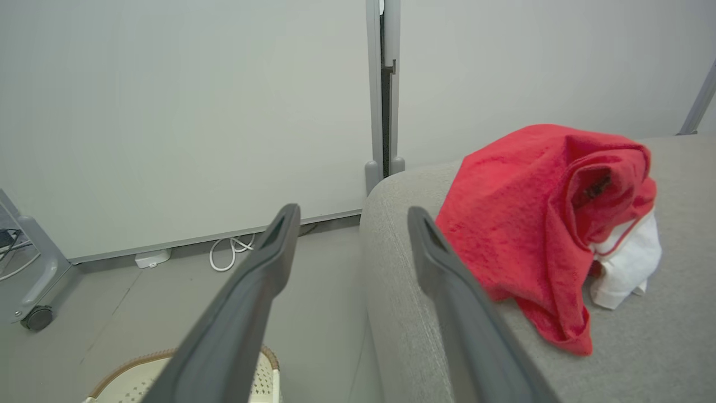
Q1. Of the spot at x=635, y=48 and the spot at x=111, y=94, which lies nearer to the camera? Tell me briefly.
A1. The spot at x=111, y=94 sits closer.

Q2. What is the distance between the camera and the spot at x=524, y=174? Tell me briefly.
A2. Looks like 22.4 cm.

Q3. how far away is the spot at x=524, y=174 from the spot at x=242, y=102
Tell me briefly.
A3. About 62.6 cm apart.

Q4. I want to know how far the spot at x=230, y=231 is from the camera. Tell me briefly.
A4. It's about 82.7 cm away.

Q5. hey which is further back, the spot at x=637, y=211 or the spot at x=242, y=102
Tell me briefly.
A5. The spot at x=242, y=102 is further.

Q6. Does the gap between the lens and the spot at x=127, y=301 exceed 160 cm?
A6. No.

